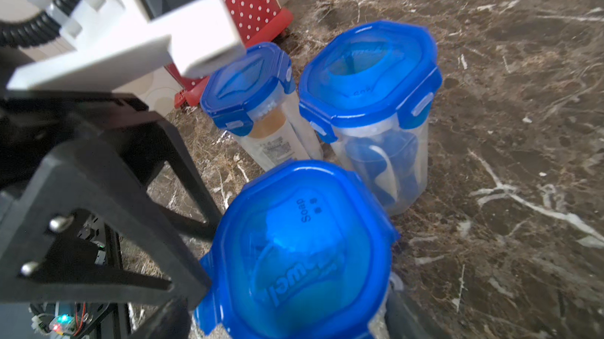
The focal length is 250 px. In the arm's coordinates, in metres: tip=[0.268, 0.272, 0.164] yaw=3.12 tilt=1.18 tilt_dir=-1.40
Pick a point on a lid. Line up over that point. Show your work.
Lid: pixel (296, 261)
Spot straight below the gripper: (295, 309)
Gap right in the image ≈ 0.001 m
Gap up in the image ≈ 0.018 m
Image right, in the arm's axes = (cos(yaw), sin(yaw)) = (cos(3.12), sin(3.12)) = (-1.000, 0.022)
Image up, in the arm's axes = (-sin(yaw), cos(yaw)) = (-0.022, -1.000)
Move = gap right × image right + gap up × image up = 0.001 × (-1.000, 0.022) + 0.018 × (-0.022, -1.000) = (-0.001, -0.018) m
Target = tip + move = (0.268, 0.272) + (-0.001, -0.018) = (0.267, 0.254) m
Distance to move = √((-0.001)² + (-0.018)²) = 0.018 m
Lined up before the move (within 0.02 m)? 0.018 < 0.02, so yes
